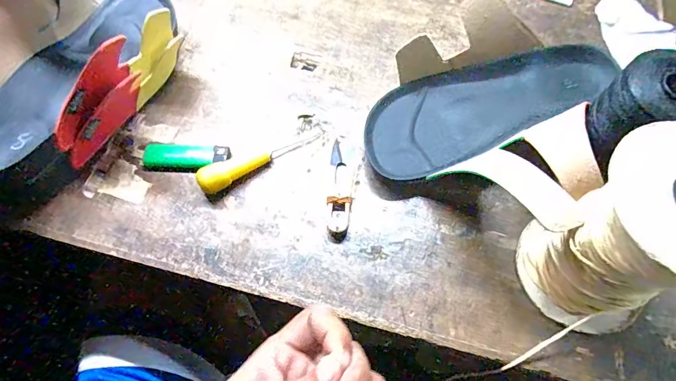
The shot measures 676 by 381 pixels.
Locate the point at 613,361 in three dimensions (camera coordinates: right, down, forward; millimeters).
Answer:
(216, 134, 316)

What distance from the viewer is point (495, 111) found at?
0.397 metres

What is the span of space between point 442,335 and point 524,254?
100mm

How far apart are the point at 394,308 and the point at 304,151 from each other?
172 mm

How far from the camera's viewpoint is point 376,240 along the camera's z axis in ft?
1.180

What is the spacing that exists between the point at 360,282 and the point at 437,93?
207 mm

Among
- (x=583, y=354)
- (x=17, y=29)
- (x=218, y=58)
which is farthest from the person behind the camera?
(x=218, y=58)

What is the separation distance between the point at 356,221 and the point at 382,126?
9.8cm

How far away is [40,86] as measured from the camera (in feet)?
1.203

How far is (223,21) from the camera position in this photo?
474 millimetres

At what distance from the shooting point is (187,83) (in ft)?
1.426

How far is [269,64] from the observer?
44.7 centimetres

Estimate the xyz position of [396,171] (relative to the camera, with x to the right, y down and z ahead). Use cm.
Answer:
(5.4, -1.8, 37.5)

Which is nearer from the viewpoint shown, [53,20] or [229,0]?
[53,20]

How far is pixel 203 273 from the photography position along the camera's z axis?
34.6 centimetres

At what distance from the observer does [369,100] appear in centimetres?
42.4

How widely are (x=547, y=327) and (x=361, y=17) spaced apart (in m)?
0.374

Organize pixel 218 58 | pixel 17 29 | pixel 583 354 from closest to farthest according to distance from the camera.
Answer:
pixel 583 354, pixel 17 29, pixel 218 58

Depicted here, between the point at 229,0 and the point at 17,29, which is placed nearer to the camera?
the point at 17,29

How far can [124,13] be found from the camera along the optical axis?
16.96 inches

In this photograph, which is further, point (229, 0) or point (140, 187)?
point (229, 0)

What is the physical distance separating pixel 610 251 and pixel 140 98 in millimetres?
423

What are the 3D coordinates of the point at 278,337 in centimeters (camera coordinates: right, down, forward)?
(-3.7, 9.3, 25.4)
